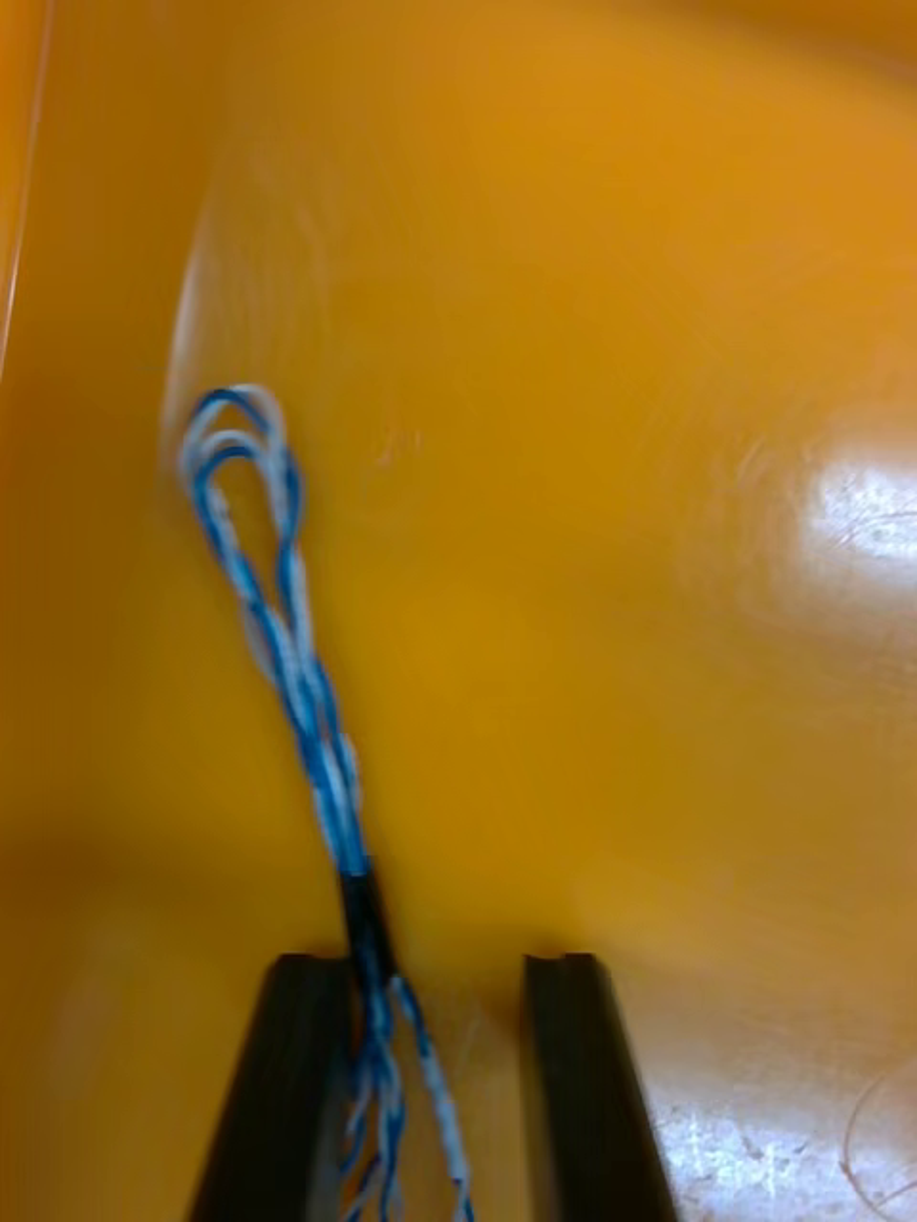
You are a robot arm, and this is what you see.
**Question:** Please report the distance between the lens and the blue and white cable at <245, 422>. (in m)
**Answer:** The blue and white cable at <245, 422> sits 0.092 meters from the camera.

